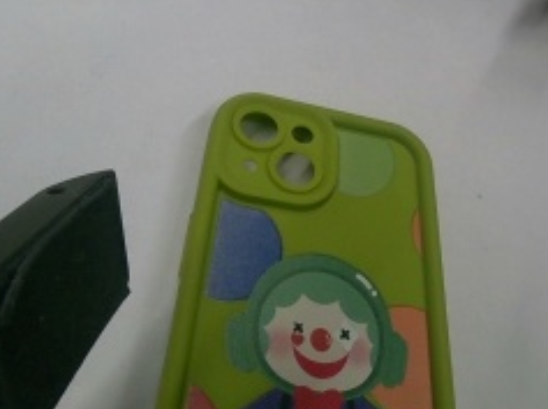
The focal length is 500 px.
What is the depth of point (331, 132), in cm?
16.7
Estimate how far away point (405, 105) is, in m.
0.203
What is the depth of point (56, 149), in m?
0.153
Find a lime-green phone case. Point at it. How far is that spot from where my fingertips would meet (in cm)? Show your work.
Where the fingertips would meet: pixel (357, 211), depth ≈ 11.2 cm
Lime-green phone case: pixel (306, 373), depth ≈ 12.7 cm
Ahead = object depth - fingertip depth = 12.7 - 11.2 = 1.5 cm
Right of the fingertips ≈ -1.2 cm
Down from the fingertips ≈ 4.2 cm
Total distance = sqrt(ahead^2 + right^2 + down^2) = sqrt(1.5^2 + (-1.2)^2 + 4.2^2) = 4.6 cm
